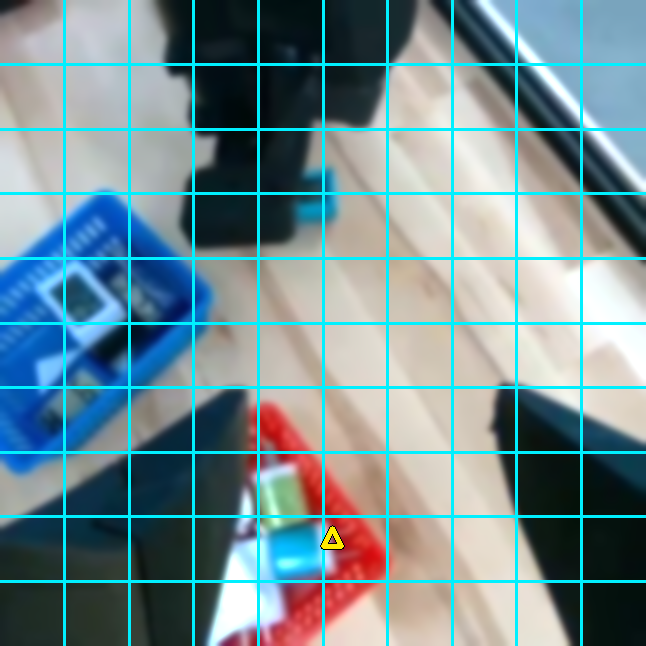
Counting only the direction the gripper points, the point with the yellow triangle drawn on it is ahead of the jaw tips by 7 inches.
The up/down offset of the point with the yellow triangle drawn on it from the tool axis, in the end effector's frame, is 7 inches down.
